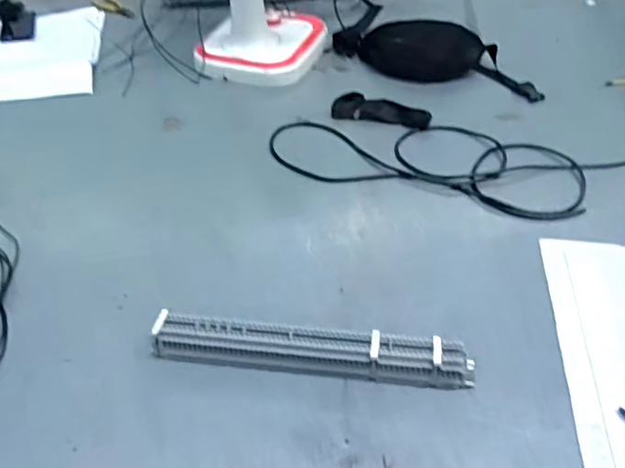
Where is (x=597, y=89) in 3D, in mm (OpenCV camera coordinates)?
(644, -328, 1260)

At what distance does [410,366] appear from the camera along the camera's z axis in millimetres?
656

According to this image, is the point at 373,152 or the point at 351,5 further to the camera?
the point at 351,5

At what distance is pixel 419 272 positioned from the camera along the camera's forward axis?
0.827 meters

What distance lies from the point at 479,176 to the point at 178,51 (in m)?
0.747

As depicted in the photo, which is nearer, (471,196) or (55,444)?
(55,444)

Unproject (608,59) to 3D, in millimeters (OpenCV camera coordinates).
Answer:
(729, -430, 1373)

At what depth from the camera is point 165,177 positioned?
1.026 meters

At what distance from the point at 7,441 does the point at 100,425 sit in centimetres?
9.5

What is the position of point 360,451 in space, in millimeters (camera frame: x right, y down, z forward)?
(52, 237, 621)

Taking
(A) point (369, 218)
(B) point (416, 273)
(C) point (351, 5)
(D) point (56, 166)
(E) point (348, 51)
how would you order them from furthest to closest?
(C) point (351, 5), (E) point (348, 51), (D) point (56, 166), (A) point (369, 218), (B) point (416, 273)

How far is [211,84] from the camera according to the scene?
4.094ft

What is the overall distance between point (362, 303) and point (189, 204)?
0.361m

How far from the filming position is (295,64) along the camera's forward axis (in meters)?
1.274

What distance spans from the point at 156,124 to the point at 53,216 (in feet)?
0.983

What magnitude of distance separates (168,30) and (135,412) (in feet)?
3.247

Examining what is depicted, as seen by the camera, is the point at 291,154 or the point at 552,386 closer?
the point at 552,386

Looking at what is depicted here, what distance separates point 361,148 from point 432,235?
265 mm

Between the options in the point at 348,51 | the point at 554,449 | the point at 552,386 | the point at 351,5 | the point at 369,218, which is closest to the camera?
the point at 554,449

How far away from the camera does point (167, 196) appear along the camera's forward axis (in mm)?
985

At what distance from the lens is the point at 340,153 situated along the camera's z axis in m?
1.056

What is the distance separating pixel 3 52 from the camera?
138.7 centimetres

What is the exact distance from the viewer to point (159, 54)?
51.84 inches
